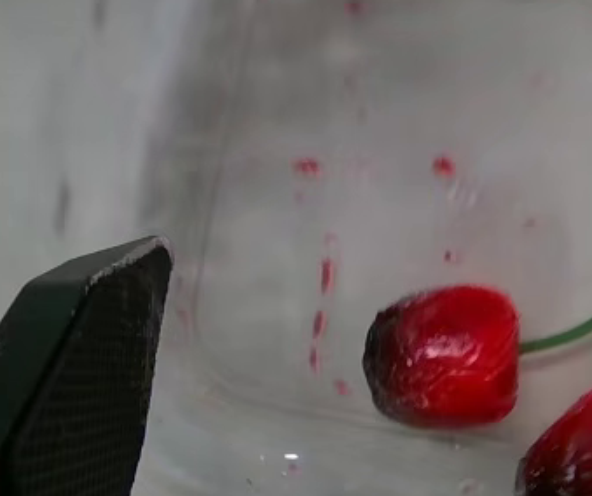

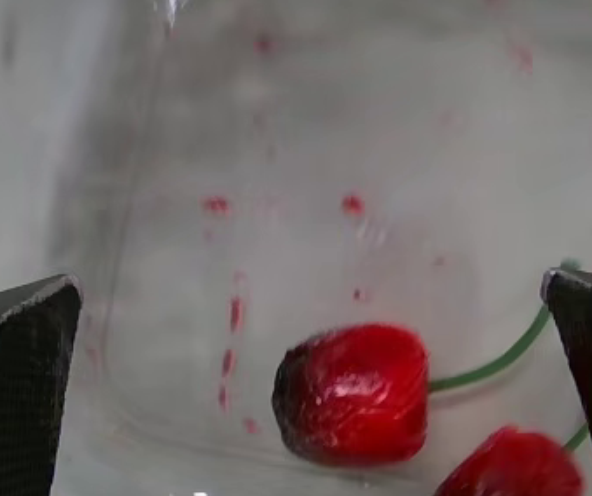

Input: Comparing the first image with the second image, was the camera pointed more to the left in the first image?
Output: yes
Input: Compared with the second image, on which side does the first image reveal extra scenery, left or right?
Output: left
